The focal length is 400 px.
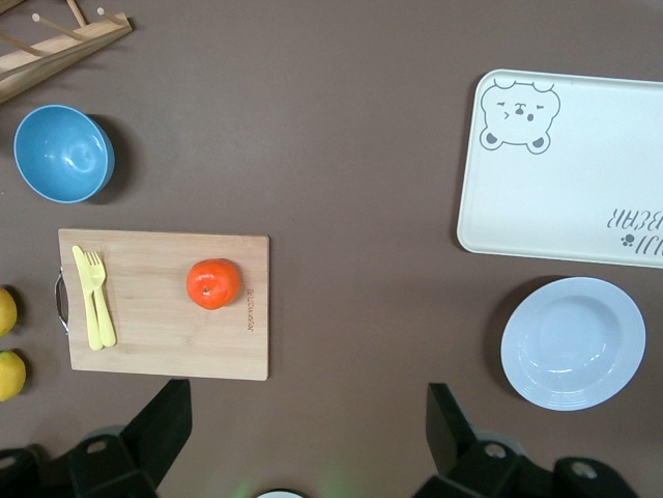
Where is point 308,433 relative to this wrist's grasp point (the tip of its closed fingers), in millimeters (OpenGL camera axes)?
(-35, -246, -524)

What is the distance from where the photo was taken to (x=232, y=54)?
1.892 ft

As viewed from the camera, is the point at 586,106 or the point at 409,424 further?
the point at 409,424

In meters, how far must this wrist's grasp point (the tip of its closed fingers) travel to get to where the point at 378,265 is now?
0.475

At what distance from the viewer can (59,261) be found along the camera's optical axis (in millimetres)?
641

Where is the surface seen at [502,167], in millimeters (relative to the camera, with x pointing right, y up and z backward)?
(251, 128, -596)

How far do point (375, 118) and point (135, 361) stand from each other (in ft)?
1.792

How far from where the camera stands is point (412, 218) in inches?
24.23

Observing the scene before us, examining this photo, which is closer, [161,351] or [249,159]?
[249,159]

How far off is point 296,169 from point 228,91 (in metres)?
0.150

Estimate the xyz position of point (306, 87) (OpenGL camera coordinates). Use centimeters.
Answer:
(-4.2, 24.1, -58.3)

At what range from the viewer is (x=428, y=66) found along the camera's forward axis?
57.4 cm

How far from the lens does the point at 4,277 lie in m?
0.648

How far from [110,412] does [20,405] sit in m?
0.157

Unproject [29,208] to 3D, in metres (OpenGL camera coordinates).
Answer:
(-0.480, 0.071, -0.625)

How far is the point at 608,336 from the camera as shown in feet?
2.082

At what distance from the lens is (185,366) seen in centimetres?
65.9

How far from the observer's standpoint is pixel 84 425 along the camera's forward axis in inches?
27.39

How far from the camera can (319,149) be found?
0.600 metres

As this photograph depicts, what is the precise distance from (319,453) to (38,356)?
0.506m

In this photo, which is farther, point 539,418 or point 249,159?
point 539,418

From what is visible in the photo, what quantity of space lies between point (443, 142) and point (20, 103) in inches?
25.04

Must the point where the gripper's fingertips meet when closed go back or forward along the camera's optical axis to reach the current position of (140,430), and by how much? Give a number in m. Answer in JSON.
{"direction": "back", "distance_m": 0.049}

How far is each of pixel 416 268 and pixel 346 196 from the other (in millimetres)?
157

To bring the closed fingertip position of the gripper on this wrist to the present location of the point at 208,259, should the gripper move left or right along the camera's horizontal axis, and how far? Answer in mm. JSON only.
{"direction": "left", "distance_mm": 182}
